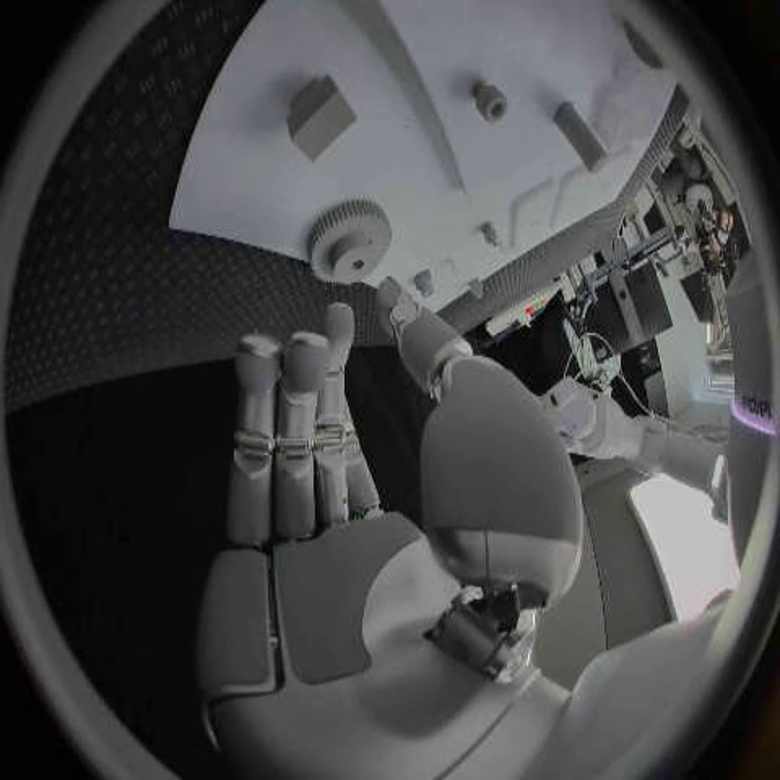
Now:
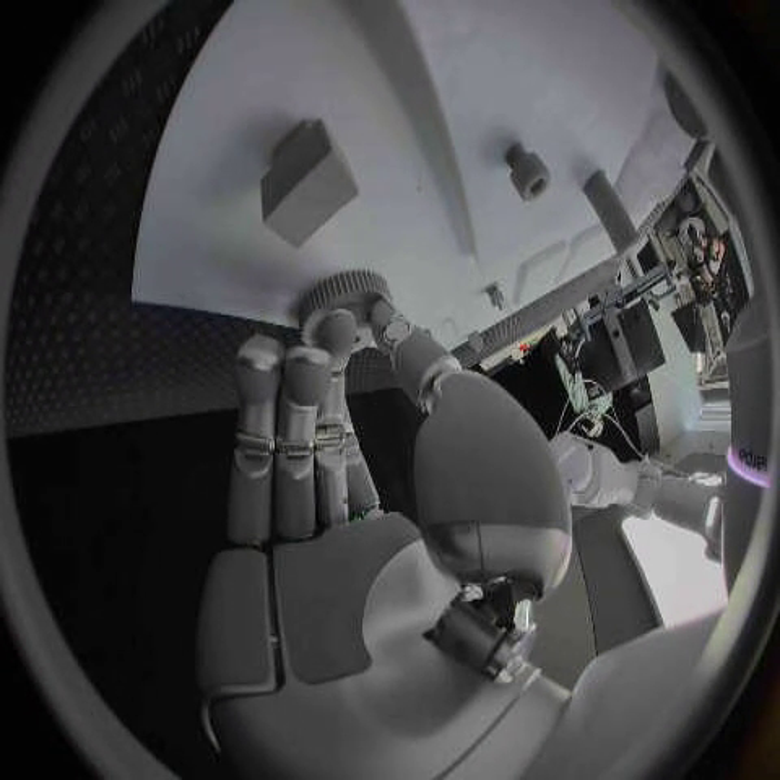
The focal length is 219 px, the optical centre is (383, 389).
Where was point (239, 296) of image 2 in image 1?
[259, 227]
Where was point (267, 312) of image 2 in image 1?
[281, 244]
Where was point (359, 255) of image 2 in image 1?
[360, 188]
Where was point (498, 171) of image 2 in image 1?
[467, 104]
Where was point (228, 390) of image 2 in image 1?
[243, 335]
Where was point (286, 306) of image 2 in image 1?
[299, 237]
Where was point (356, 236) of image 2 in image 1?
[357, 169]
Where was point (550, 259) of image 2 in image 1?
[539, 196]
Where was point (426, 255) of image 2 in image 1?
[418, 188]
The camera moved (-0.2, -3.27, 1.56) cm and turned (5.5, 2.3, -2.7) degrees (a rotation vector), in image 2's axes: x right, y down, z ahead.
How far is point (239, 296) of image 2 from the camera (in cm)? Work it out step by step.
Same point in image 1: (259, 227)
Lens distortion: too large to triangulate
Estimated depth ≈ 9.2 cm
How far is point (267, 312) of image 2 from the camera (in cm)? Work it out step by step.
Same point in image 1: (281, 244)
Lens distortion: too large to triangulate
Estimated depth ≈ 11.2 cm
